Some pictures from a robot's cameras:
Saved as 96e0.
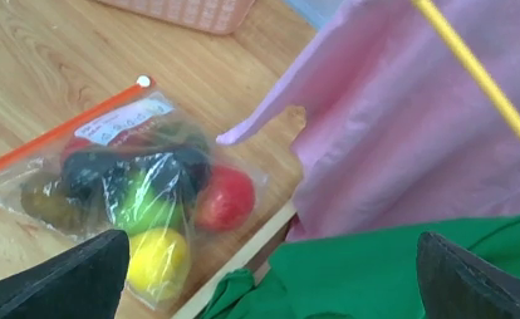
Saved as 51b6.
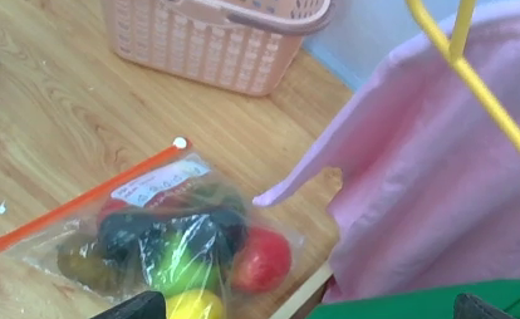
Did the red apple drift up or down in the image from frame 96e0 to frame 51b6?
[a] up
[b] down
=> [b]
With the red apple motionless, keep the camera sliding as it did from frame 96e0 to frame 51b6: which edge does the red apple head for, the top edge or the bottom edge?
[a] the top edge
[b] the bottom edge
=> [b]
